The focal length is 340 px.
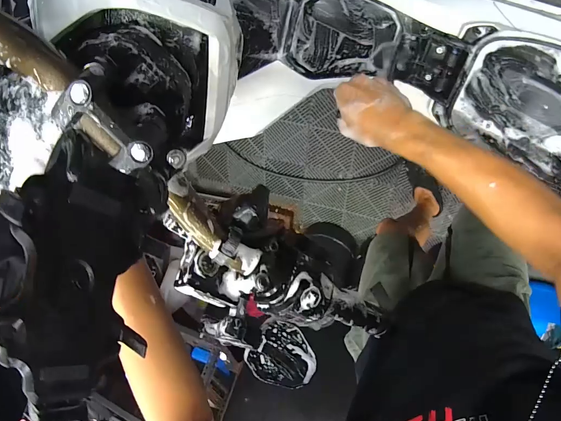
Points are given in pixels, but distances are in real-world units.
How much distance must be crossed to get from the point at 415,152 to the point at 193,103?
23.8cm

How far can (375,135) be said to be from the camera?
14.92 inches

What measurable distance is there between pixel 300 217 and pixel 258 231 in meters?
1.409

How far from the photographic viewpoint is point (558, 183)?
0.523 m

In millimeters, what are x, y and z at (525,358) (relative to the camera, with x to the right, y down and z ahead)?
(185, 114, 188)

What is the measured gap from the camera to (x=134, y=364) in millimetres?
289

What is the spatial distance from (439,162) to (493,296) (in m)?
0.277

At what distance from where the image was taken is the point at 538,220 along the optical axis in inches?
9.80

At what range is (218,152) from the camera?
164.3 cm

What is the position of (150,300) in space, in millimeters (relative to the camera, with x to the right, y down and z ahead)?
(-128, 79, 294)

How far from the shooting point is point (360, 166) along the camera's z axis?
138.7 cm

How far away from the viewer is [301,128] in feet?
4.498

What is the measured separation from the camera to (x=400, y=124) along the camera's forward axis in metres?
0.355

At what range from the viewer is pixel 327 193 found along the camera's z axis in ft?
5.093

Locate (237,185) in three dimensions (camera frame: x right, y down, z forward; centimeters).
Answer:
(-23.0, -13.1, 175.2)

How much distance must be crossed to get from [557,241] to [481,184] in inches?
3.94

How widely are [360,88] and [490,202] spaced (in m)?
0.213
